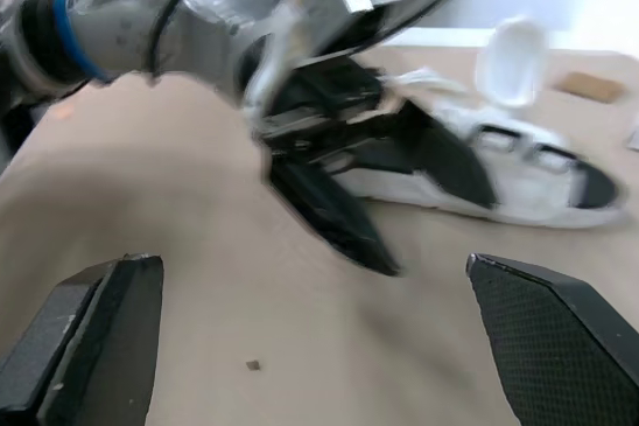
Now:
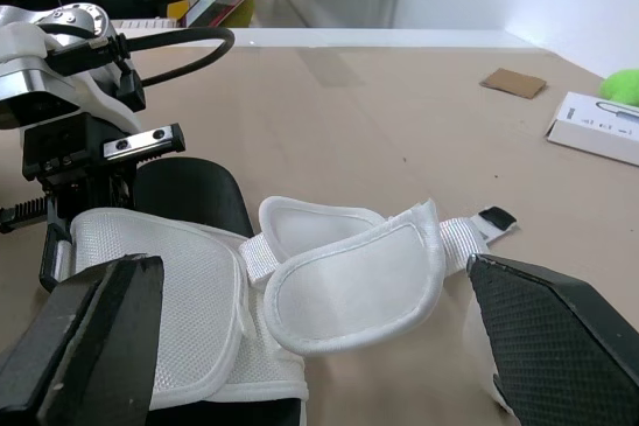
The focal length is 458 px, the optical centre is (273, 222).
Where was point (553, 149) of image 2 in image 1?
[636, 157]
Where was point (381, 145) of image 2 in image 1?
hidden
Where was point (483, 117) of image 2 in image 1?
[559, 121]
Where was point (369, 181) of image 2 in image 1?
hidden
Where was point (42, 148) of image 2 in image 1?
moved
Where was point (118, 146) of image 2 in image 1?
moved
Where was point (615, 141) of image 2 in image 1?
out of view
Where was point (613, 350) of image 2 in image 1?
on the gripper
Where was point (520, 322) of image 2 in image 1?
on the gripper
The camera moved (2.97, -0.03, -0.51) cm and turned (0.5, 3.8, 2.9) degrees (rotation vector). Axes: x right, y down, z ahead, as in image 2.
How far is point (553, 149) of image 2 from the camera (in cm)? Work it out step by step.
Same point in image 1: (636, 157)
Lens distortion: too large to triangulate
Depth by eye ≈ 42.9 cm
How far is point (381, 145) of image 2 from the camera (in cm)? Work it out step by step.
Same point in image 1: hidden, so can't triangulate
Depth by eye ≈ 41.1 cm
